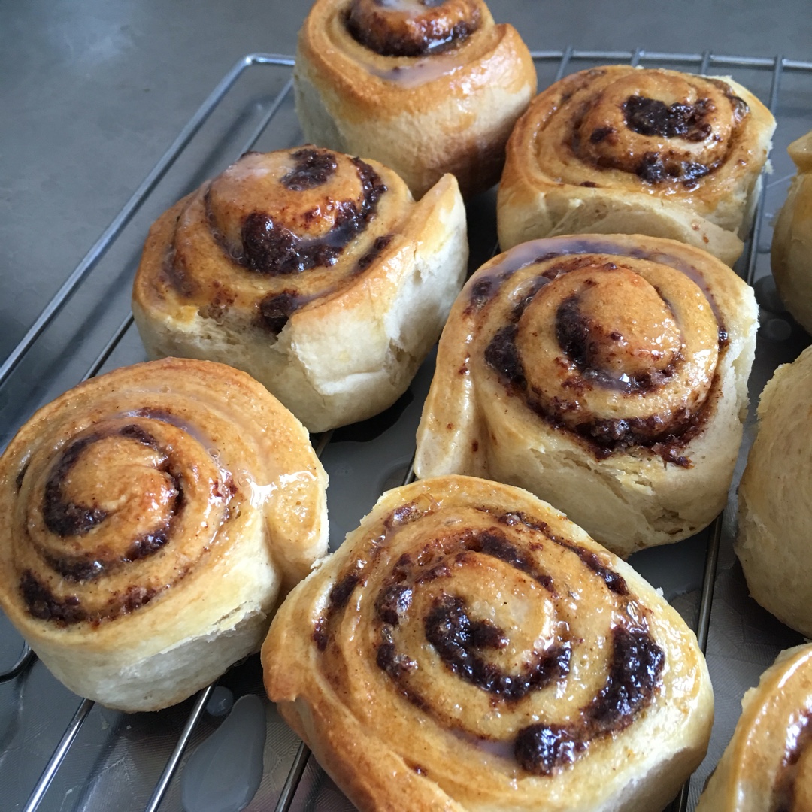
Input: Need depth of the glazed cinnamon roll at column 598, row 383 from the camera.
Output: 26.9 cm
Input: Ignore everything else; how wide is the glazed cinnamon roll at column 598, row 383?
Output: 6.8 cm
